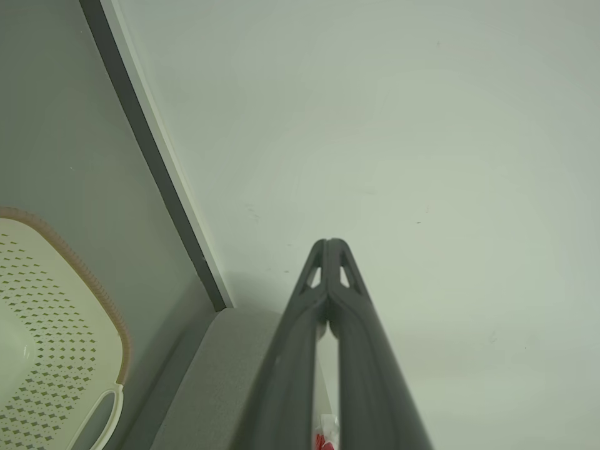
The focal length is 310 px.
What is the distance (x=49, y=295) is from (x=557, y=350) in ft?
3.876

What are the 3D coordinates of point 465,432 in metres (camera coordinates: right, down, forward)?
(0.591, 0.743, 0.979)

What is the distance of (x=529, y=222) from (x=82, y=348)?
0.870 metres

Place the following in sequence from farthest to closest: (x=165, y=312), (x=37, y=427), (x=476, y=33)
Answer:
(x=165, y=312), (x=476, y=33), (x=37, y=427)

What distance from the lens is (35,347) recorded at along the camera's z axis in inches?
18.00

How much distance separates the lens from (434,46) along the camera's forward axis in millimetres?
505

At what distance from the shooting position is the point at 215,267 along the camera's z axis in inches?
32.57

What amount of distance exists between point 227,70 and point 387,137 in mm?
326

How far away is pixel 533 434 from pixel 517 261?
72.9cm

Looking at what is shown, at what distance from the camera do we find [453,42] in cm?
49.6

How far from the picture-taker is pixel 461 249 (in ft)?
2.265

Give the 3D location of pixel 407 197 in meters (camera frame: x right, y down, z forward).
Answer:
(0.238, -0.061, 0.648)

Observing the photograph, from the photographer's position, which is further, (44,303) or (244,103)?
(244,103)

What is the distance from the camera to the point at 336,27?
0.519 meters

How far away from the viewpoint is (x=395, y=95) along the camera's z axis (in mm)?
555

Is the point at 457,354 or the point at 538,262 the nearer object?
the point at 538,262

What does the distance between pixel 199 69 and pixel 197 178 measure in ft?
0.731

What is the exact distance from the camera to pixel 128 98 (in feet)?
2.082

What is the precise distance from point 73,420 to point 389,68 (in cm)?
73.3

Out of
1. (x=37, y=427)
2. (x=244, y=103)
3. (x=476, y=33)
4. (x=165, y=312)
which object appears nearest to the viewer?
(x=37, y=427)

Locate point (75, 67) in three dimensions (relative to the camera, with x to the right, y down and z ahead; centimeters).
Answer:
(-39.8, -28.0, 56.5)

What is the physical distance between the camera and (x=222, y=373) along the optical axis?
653 millimetres
